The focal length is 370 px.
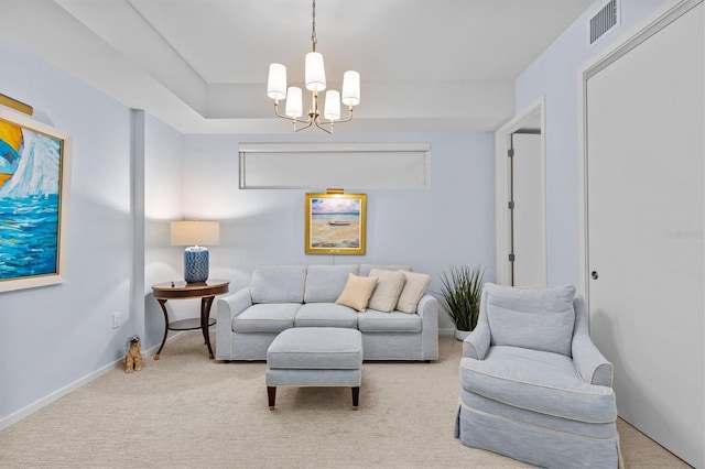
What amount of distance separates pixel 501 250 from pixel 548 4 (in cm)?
246

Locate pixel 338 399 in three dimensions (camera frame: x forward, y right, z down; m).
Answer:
(2.64, -0.10, 1.18)

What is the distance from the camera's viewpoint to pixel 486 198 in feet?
14.4

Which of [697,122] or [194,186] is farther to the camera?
[194,186]

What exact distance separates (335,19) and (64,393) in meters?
3.39

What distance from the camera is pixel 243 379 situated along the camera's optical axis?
304 centimetres

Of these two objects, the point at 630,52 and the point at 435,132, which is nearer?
the point at 630,52

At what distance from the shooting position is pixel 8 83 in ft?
7.57

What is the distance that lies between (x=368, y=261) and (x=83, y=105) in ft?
10.1

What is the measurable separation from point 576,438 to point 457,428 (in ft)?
2.01

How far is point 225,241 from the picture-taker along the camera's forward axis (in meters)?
4.45

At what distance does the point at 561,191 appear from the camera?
2926 millimetres

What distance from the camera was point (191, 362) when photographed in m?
3.44

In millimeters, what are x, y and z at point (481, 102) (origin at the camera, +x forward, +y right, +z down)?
(3861, 1353, -1376)

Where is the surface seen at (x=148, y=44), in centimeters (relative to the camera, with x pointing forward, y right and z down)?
(281, -156, -145)

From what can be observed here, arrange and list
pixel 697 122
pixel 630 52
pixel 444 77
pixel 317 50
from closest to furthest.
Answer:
1. pixel 697 122
2. pixel 630 52
3. pixel 317 50
4. pixel 444 77

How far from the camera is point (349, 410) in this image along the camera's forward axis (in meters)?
2.48

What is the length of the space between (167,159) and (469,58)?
3.29 m

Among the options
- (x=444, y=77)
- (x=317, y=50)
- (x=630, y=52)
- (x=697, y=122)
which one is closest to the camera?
(x=697, y=122)

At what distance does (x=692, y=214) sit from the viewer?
72.4 inches

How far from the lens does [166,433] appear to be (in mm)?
2205

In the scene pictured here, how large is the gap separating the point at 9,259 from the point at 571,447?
3355mm

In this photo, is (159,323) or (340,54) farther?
(159,323)
